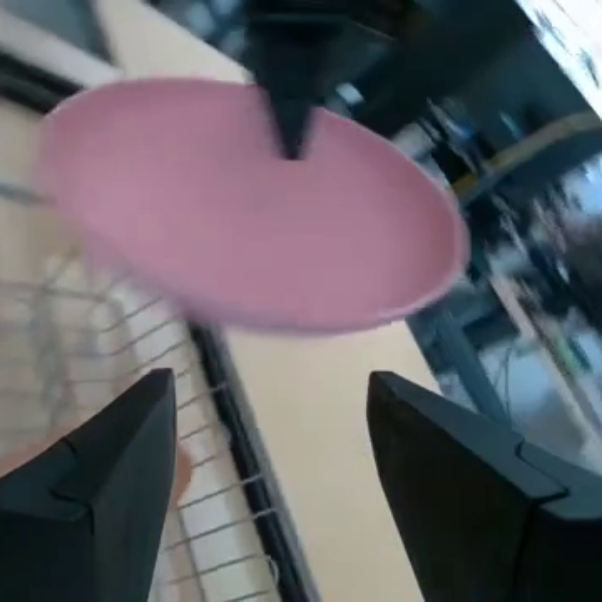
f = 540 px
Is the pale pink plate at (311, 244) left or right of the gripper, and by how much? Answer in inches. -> 1.2 to the right
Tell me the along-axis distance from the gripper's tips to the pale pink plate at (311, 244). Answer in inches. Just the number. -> 5.7
